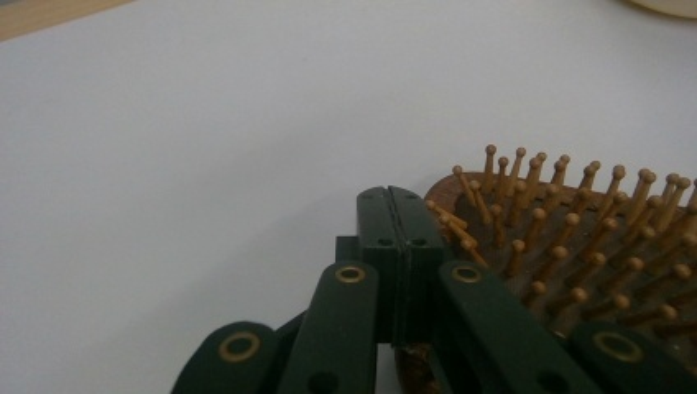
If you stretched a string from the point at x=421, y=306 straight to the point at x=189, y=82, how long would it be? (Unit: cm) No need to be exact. 16 cm.
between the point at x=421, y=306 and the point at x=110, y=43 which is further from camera The point at x=110, y=43.
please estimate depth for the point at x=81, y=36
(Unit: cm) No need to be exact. 21 cm.
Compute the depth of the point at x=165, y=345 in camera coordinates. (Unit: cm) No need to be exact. 12 cm.
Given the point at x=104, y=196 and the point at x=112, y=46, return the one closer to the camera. The point at x=104, y=196.
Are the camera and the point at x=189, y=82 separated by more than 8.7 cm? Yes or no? Yes.
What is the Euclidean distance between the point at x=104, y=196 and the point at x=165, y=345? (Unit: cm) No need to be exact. 7 cm.
